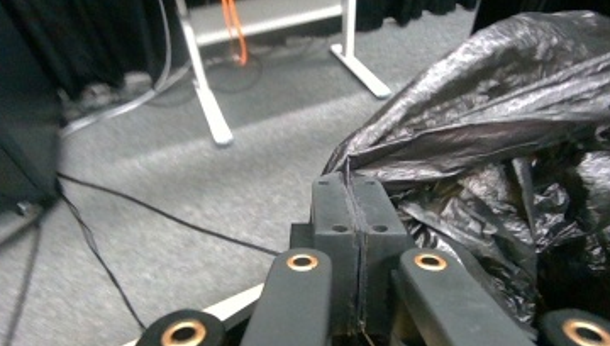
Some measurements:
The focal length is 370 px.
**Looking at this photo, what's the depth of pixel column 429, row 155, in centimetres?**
15.4 centimetres

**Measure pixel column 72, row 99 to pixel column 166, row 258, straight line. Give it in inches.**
42.1 inches

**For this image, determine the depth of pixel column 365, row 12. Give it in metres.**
2.049 metres

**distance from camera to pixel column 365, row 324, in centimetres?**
8.1 centimetres

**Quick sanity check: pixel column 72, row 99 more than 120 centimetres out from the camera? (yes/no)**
yes

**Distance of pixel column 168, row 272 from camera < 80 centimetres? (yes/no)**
no

